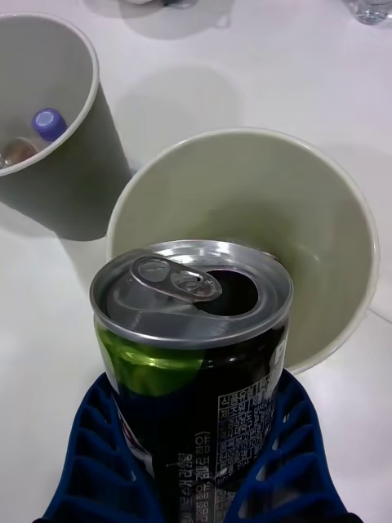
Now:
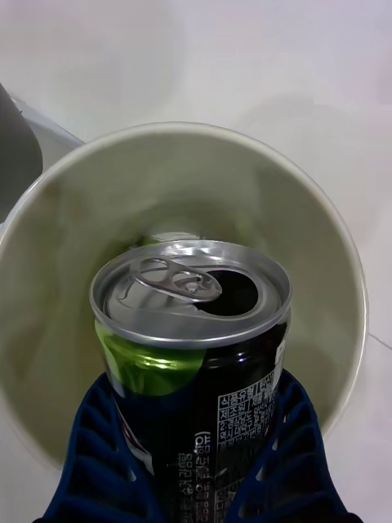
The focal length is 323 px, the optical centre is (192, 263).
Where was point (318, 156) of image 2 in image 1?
[361, 185]
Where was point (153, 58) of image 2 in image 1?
[221, 121]
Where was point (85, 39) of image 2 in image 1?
[173, 112]
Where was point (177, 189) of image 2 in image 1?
[237, 190]
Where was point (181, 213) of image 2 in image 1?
[240, 218]
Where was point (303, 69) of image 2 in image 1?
[343, 121]
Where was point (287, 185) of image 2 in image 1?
[314, 165]
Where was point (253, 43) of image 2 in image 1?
[301, 106]
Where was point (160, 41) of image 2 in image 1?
[227, 109]
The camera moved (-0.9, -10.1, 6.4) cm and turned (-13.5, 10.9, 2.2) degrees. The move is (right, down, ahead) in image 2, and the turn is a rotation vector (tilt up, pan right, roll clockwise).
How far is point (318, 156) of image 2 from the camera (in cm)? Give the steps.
Same point in image 1: (361, 185)
Lens distortion: small
With the camera's turn undone = (361, 185) rotated by (13.5, -10.9, -2.2) degrees = (295, 102)
Shift in y = 102 - 156 = -54 px
Pixels from centre = 102 - 263 = -161 px
Depth = (focal length * move down - pixels from centre * move ahead) / shift = (323 * (-10.1) - (-161) * 6.4) / (-54) = (-3262.3 - (-1030.4)) / (-54) = -2231.9 / (-54) = 41.3 cm
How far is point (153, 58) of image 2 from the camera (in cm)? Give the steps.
Same point in image 1: (221, 121)
Lens distortion: too large to triangulate
Estimated depth ≈ 41.8 cm
